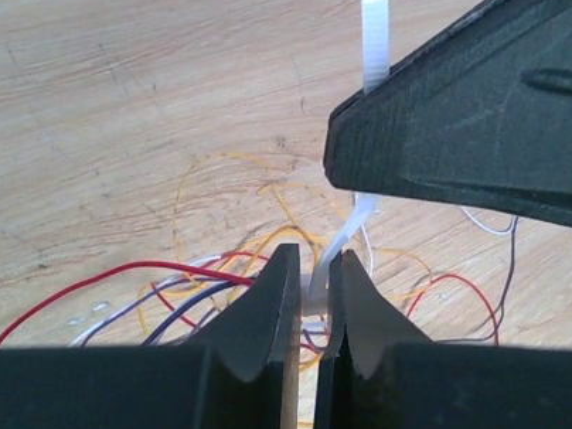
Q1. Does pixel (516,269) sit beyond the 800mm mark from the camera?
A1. No

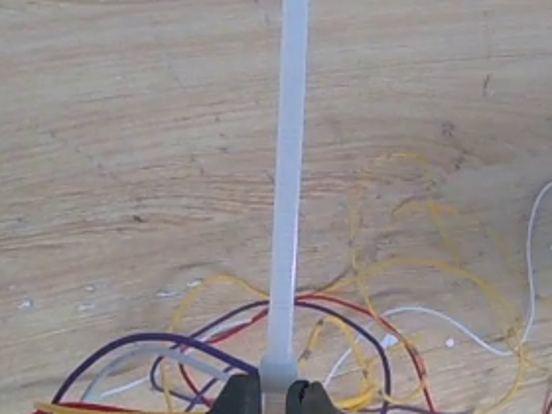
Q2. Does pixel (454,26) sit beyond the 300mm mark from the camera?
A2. Yes

